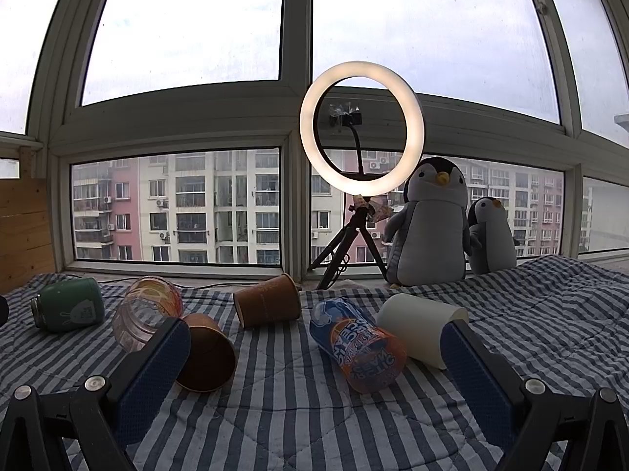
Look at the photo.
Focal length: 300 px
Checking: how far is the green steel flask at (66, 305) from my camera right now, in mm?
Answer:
The camera is 328 millimeters from the green steel flask at (66, 305).
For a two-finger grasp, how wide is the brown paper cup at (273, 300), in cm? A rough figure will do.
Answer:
Probably around 6 centimeters.
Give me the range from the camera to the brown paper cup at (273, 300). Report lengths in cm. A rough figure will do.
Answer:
Roughly 42 centimeters.
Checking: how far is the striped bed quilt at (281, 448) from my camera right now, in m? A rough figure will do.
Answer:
The depth is 0.19 meters.
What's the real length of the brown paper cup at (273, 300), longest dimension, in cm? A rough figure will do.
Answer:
around 9 centimeters
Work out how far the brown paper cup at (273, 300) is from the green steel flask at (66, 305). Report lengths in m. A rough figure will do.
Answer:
That's roughly 0.32 meters.
